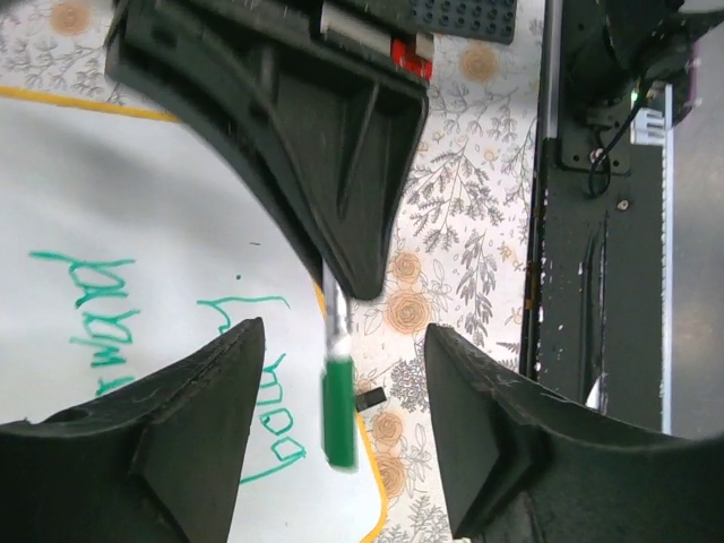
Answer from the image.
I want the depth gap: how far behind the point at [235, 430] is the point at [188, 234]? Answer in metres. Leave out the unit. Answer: 0.209
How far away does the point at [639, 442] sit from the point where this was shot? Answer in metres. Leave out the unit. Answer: 0.063
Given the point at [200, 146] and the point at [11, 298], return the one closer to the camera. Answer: point at [11, 298]
